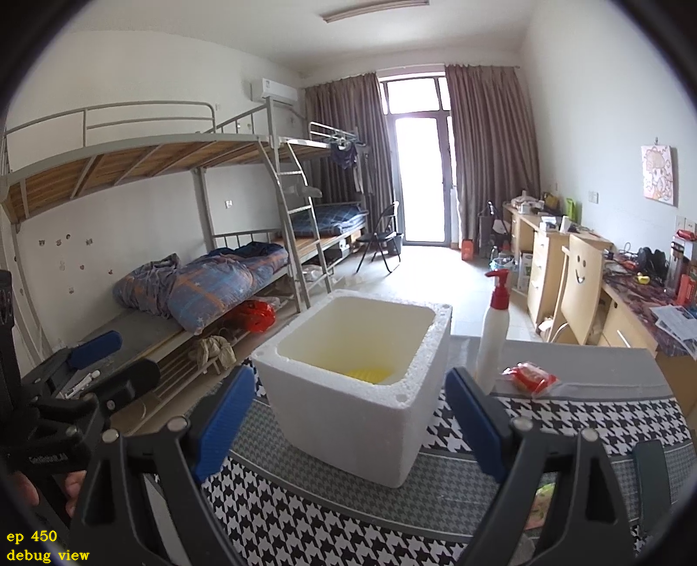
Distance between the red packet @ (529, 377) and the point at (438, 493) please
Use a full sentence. Between the red packet @ (529, 377) and the point at (438, 493), the distance is 241 millimeters.
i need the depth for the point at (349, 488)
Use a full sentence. From where the picture was taken, the point at (349, 488) is about 259 millimeters away.
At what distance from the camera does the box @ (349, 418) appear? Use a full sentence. The camera is separated from the box @ (349, 418) by 218 millimeters.
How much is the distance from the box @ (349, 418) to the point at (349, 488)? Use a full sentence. The point at (349, 488) lies at a distance from the box @ (349, 418) of about 128 millimeters.
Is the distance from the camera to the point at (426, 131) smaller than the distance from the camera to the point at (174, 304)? No.
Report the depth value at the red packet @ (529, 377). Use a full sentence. The distance between the lens and the red packet @ (529, 377) is 346 millimeters.
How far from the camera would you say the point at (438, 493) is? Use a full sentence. In this image, the depth of the point at (438, 493) is roughly 235 millimeters.
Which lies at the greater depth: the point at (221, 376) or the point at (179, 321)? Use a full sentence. Ranking the point at (221, 376) and the point at (179, 321) by depth, the farther comes out as the point at (221, 376).
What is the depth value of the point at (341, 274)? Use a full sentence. The camera sees the point at (341, 274) at a depth of 3102 millimeters.
